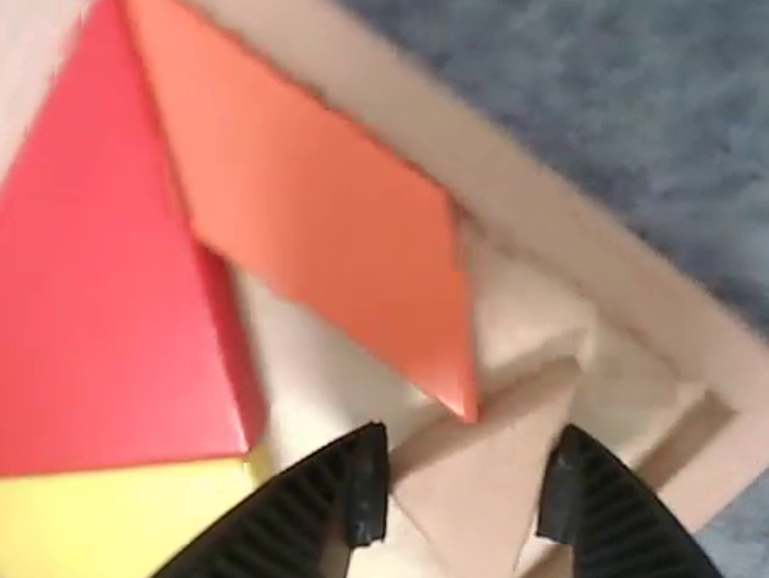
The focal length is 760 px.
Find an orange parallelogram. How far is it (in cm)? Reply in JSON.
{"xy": [315, 209], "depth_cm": 10.5}
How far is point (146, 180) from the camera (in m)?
0.106
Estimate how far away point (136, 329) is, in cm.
11.6
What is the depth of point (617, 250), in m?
0.103
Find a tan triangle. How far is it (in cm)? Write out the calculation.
Location: (485, 489)
Edges: (398, 445), (538, 492)
Size in pixels = √((538 - 398)² + (492 - 445)²) = 148 px
True size ≈ 2.4 cm
Distance from the camera = focal length · true size / size in pixels = 760 · 2.4 / 148 = 12.3 cm
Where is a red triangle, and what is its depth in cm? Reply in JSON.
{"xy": [80, 292], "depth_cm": 11.4}
